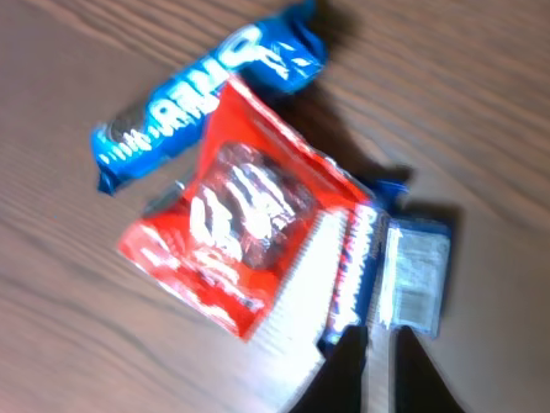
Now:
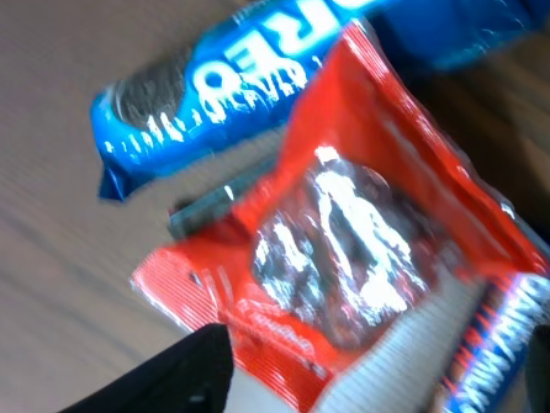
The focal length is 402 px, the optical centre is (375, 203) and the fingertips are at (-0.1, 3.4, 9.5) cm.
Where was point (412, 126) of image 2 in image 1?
[271, 123]
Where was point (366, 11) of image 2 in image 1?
[239, 66]
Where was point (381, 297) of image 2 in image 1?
[272, 228]
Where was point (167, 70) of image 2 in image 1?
[136, 109]
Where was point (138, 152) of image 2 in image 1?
[122, 159]
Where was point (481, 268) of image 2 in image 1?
[324, 200]
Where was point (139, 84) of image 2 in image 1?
[121, 118]
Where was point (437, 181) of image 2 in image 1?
[288, 151]
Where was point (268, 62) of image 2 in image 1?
[193, 98]
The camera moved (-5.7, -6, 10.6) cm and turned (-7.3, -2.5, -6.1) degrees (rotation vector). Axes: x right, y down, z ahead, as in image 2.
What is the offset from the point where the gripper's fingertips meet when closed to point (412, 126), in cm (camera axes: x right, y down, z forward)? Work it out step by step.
In image 1: (271, 123)
Lens distortion: small
With the camera's turn undone = (271, 123) rotated by (7.3, 2.5, 6.1) degrees = (298, 59)
Shift in x = 298 − 412 = -114 px
Pixels from centre = 298 − 375 = -77 px
Depth = (focal length × move right − pixels from centre × move ahead) ÷ shift = (402 × (-5.7) − (-77) × 10.6) ÷ (-114) = (-2291.4 − (-816.2)) ÷ (-114) = -1475.2 ÷ (-114) = 12.9 cm
Right of the camera = (x − centre x) × depth ÷ focal length = (412 − 375) × 12.9 ÷ 402 = 1.2 cm
Down from the camera = (y − centre y) × depth ÷ focal length = (126 − 203) × 12.9 ÷ 402 = -2.5 cm
Offset = (right, down, depth) − fingertips = (1.2, -2.5, 12.9) − (-0.1, 3.4, 9.5) = (1.3, -5.9, 3.4) cm
Would closing now pinch that exact spot? no
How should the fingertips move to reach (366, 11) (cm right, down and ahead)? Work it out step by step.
In image 1: (239, 66)
Lens distortion: small
With the camera's turn undone = (239, 66) rotated by (7.3, 2.5, 6.1) degrees = (270, -5)
Shift in x = 270 − 366 = -96 px
Pixels from centre = 270 − 375 = -105 px
Depth = (focal length × move right − pixels from centre × move ahead) ÷ shift = (402 × (-5.7) − (-105) × 10.6) ÷ (-96) = (-2291.4 − (-1113)) ÷ (-96) = -1178.4 ÷ (-96) = 12.3 cm
Right of the camera = (x − centre x) × depth ÷ focal length = (366 − 375) × 12.3 ÷ 402 = -0.3 cm
Down from the camera = (y − centre y) × depth ÷ focal length = (11 − 203) × 12.3 ÷ 402 = -5.9 cm
Offset = (right, down, depth) − fingertips = (-0.3, -5.9, 12.3) − (-0.1, 3.4, 9.5) = (-0.2, -9.3, 2.8) cm
Would closing now pinch that exact spot? no
